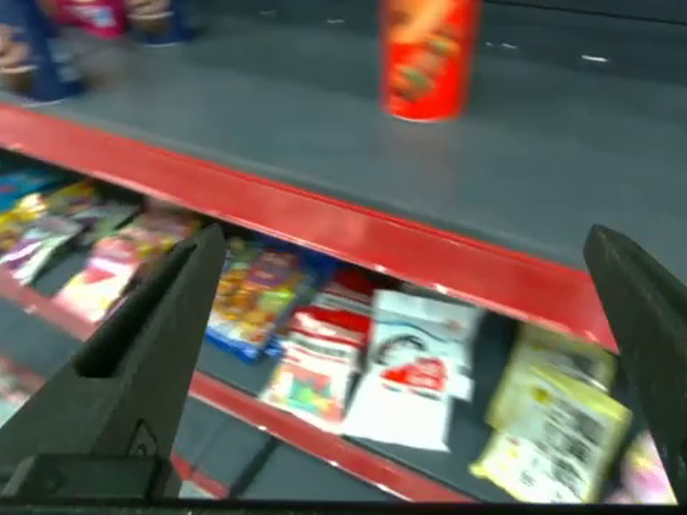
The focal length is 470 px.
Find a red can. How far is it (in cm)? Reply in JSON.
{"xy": [430, 26], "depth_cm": 34.4}
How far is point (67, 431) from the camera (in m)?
0.068
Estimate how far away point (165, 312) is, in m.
0.093
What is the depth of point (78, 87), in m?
0.437
